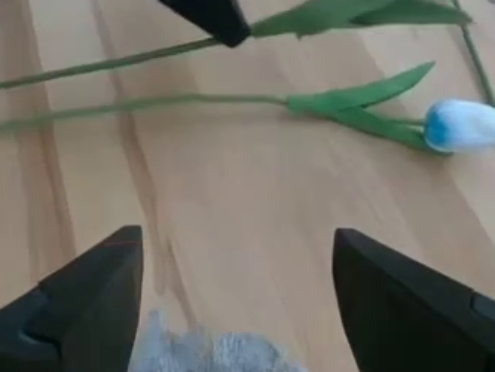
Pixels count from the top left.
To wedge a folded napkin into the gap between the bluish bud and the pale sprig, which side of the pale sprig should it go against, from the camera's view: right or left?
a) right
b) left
a
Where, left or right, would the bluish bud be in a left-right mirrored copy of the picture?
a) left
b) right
a
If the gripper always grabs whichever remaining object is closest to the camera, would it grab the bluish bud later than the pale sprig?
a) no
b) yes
b
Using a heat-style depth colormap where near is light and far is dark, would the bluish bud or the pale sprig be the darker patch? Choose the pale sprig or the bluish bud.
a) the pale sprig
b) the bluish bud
b
